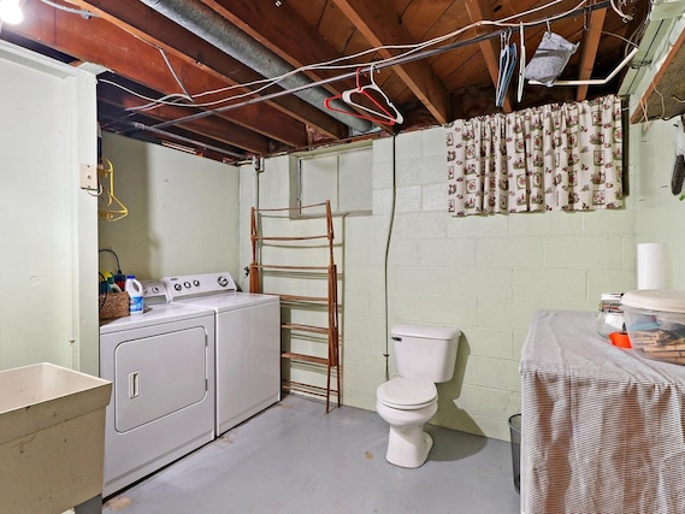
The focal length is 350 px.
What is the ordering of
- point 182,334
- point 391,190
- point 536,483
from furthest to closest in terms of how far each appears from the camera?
point 391,190 → point 182,334 → point 536,483

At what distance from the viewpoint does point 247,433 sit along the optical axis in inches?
98.7

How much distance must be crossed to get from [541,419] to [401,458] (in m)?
1.61

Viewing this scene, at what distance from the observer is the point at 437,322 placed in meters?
2.56

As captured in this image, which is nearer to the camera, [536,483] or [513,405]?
[536,483]

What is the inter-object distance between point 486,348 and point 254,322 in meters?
1.75

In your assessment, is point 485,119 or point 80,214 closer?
point 80,214

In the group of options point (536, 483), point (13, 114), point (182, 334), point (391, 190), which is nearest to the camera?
point (536, 483)

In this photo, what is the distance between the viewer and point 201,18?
1.43 m

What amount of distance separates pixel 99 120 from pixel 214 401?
2.05m

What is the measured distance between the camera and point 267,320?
2.90 metres

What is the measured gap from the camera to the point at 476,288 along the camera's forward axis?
2.45 metres

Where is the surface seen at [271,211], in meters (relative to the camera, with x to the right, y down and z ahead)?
(-0.67, -0.44, 3.29)

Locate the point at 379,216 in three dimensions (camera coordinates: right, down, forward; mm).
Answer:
(301, -330, 2778)

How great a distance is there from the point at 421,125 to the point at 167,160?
2.05 metres

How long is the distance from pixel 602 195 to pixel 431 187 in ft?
3.45

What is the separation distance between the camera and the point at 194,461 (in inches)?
86.1

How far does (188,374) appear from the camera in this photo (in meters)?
2.25

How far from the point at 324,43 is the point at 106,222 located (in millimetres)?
1886

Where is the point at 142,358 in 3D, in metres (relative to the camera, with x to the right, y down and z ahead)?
(-1.16, 0.59, 2.02)

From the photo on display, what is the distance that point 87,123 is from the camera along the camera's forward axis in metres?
1.83

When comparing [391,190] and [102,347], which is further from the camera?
[391,190]

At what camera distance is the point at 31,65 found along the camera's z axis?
66.2 inches
